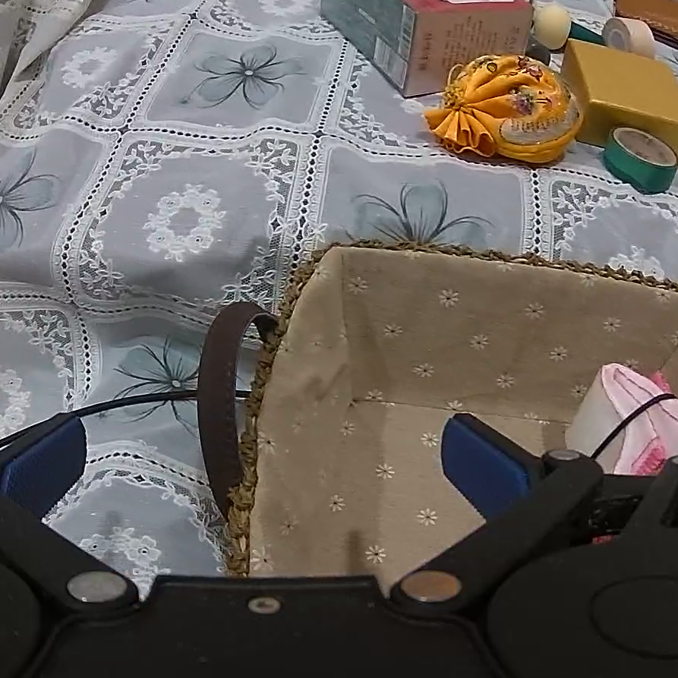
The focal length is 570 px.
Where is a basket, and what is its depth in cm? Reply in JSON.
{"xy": [385, 339], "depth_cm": 28.7}
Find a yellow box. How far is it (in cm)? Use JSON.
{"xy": [617, 89], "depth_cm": 29.5}
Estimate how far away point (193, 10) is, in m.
0.417
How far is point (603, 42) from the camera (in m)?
0.366
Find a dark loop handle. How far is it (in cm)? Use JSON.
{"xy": [221, 349], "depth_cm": 18.7}
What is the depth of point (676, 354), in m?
0.250
